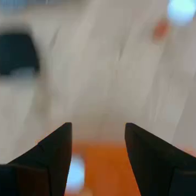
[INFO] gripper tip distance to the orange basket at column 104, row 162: 13.2 cm
